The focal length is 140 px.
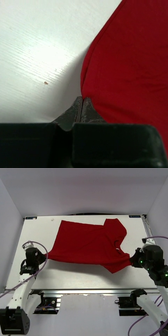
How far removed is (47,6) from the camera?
0.829ft

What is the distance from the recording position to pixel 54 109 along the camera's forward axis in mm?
253

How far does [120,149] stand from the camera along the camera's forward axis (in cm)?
3.0

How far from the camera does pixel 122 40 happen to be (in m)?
0.31

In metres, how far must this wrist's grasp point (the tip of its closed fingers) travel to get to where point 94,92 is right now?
0.13

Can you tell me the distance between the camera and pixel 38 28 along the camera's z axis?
24.6 centimetres

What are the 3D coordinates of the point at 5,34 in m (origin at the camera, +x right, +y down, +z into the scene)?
(-0.127, -0.081, 0.226)

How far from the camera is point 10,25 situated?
0.752 feet

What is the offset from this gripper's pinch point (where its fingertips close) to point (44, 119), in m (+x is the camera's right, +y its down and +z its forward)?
(-0.070, 0.045, 0.097)

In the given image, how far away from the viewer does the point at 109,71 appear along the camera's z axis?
301 mm

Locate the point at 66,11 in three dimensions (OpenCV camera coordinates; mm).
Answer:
(-33, -140, 266)

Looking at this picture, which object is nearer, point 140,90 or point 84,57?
point 84,57

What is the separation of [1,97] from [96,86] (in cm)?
17.1

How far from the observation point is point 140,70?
0.33 meters

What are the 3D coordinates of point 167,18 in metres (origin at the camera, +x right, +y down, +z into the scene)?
(0.226, -0.179, 0.361)

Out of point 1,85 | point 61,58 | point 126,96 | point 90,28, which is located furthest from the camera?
point 126,96

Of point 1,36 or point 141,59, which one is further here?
point 141,59

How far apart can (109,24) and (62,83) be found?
6.60 inches

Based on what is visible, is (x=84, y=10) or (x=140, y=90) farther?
(x=140, y=90)

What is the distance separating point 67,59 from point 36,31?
7.3cm

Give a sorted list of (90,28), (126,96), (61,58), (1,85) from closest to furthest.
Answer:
(1,85), (61,58), (90,28), (126,96)

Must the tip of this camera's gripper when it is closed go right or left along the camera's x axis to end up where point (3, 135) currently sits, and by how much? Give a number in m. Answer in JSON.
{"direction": "left", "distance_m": 0.019}

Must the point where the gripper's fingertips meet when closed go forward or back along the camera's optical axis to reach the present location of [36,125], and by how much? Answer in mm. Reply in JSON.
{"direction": "back", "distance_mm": 114}

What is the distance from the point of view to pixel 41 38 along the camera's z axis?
0.813ft

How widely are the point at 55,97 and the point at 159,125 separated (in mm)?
286

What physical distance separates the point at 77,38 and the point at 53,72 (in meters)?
0.08

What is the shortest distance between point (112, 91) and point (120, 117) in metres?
0.06
